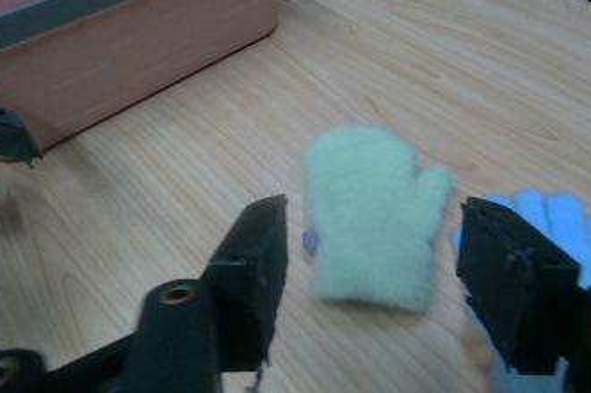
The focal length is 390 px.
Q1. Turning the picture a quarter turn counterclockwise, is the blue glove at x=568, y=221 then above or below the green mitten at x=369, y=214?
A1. Above

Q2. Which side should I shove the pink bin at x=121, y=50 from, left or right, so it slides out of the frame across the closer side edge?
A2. Right

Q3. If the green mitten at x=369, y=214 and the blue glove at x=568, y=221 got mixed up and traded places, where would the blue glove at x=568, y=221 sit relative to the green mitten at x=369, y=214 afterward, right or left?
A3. Left

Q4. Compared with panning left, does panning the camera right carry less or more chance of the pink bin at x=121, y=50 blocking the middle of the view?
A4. Less

